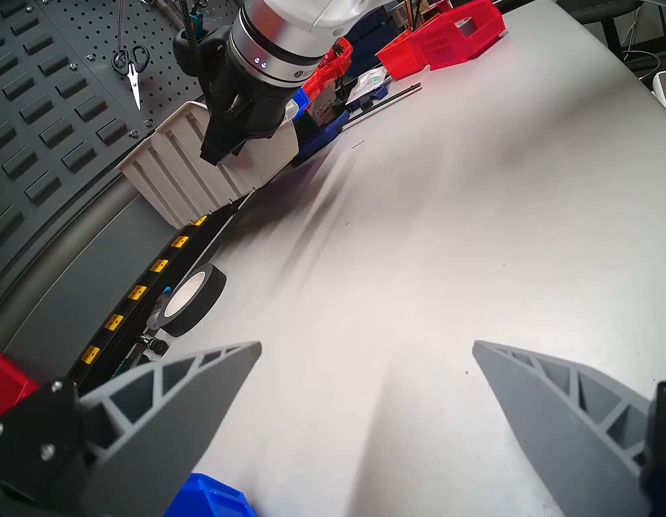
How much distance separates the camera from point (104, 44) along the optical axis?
493 millimetres

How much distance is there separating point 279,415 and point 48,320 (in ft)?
1.171

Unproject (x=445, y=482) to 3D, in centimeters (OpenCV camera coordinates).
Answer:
(4.7, 9.6, 12.5)

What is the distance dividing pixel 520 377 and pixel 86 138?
2.028ft

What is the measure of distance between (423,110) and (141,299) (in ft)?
1.834

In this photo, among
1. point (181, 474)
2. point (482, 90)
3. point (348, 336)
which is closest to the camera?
point (181, 474)

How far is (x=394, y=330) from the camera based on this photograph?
20.4 cm

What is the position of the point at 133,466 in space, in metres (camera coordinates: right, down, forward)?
(-0.041, 0.041, 0.059)

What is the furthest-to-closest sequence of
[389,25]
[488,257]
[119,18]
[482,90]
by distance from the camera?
1. [389,25]
2. [119,18]
3. [482,90]
4. [488,257]

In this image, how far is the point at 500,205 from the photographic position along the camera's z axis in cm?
22.2

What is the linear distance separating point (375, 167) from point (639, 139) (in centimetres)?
29.0

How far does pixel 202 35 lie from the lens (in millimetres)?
264

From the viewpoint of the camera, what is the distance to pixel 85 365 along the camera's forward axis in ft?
1.535

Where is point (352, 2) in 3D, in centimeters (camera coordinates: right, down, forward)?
(1.1, -17.6, 20.2)

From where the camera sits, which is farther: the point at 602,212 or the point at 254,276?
the point at 254,276

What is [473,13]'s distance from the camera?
505 millimetres

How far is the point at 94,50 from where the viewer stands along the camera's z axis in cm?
47.8

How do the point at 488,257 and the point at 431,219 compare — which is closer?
the point at 488,257

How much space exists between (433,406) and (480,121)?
30.6 cm

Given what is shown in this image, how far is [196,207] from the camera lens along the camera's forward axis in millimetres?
465

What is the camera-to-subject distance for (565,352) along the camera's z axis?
0.423 ft

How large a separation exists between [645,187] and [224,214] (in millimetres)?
706

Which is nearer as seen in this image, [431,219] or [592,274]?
[592,274]
